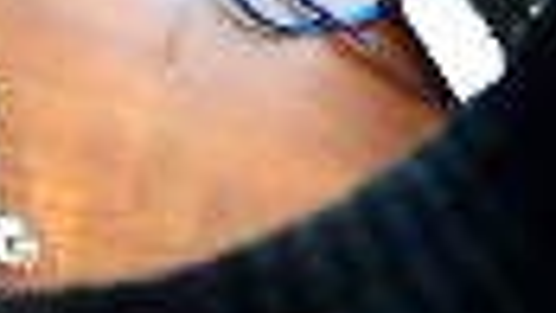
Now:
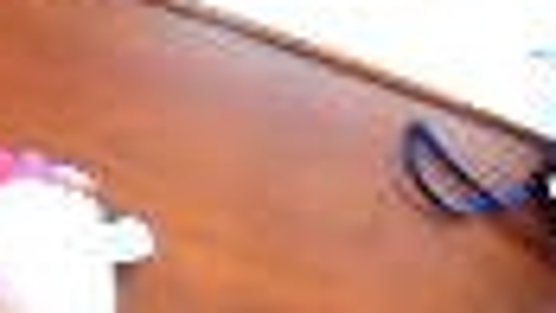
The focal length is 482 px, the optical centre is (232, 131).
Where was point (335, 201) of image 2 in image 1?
[131, 12]
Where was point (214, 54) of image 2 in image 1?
out of view
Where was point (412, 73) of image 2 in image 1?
out of view
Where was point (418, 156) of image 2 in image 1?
out of view
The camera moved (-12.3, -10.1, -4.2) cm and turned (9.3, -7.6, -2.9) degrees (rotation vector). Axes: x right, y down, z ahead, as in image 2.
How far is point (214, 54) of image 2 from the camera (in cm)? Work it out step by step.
In image 1: out of view, so can't triangulate
Depth by eye: about 47.6 cm
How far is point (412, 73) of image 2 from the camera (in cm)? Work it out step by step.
In image 1: out of view, so can't triangulate
Depth by eye: about 50.6 cm
